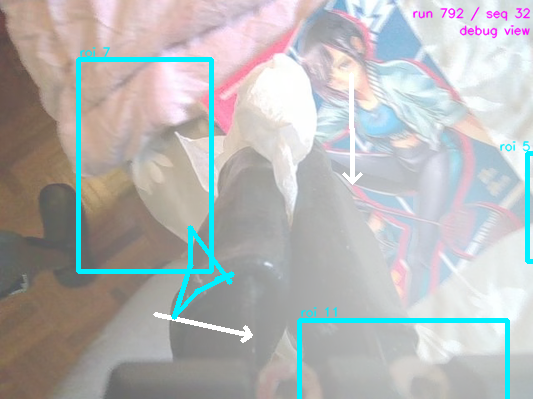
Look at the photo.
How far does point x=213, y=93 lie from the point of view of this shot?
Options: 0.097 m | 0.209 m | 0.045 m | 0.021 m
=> 0.209 m
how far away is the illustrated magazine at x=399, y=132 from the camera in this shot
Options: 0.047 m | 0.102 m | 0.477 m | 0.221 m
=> 0.221 m
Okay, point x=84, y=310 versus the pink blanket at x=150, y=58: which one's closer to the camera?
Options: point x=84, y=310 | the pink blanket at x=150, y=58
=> the pink blanket at x=150, y=58
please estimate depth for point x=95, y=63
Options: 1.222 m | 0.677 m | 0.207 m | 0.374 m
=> 0.207 m
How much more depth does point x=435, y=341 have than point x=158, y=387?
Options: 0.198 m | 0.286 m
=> 0.198 m
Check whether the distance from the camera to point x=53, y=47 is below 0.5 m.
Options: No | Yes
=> Yes
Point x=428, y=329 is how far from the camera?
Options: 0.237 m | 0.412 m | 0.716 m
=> 0.237 m
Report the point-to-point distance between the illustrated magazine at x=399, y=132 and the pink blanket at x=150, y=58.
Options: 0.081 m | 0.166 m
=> 0.166 m
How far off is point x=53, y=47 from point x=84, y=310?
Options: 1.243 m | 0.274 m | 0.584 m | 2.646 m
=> 0.584 m
